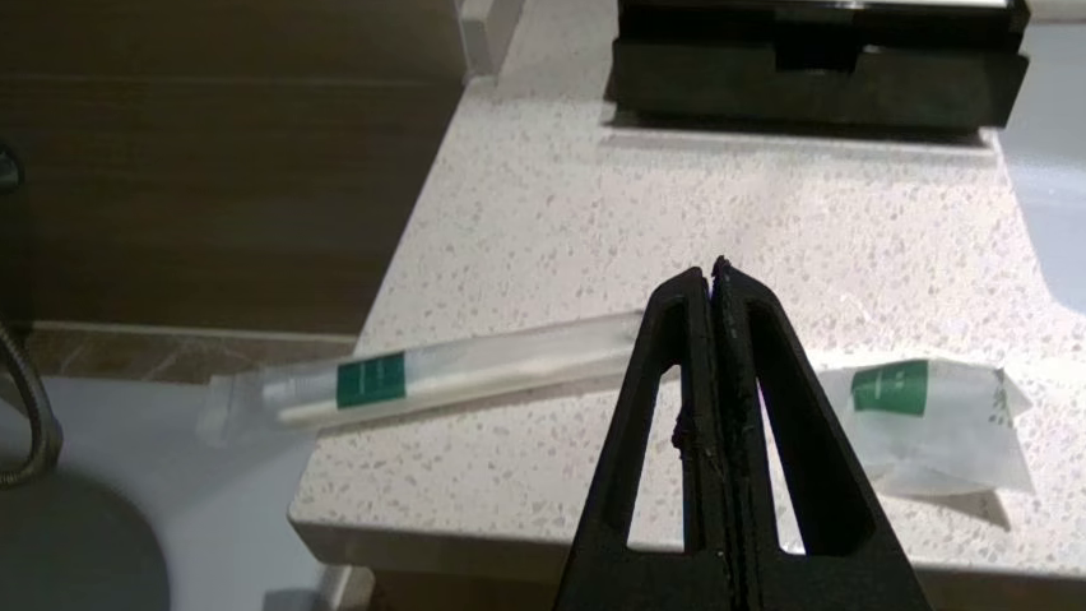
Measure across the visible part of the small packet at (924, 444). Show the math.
True size ~ 5.1 cm
Edge pixels: (923, 360), (925, 495)
Size in the image = sqrt((925 - 923)**2 + (495 - 360)**2) = 135 px
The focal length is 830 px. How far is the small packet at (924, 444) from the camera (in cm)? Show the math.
Depth = focal length * true size / size in the image = 830 * 5.1 / 135 = 31.4 cm
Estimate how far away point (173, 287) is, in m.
0.692
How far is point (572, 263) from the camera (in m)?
0.401
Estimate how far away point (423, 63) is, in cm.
50.7
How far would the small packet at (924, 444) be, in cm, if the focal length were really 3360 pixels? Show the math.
Depth = focal length * true size / size in the image = 3360 * 5.1 / 135 = 126.9 cm
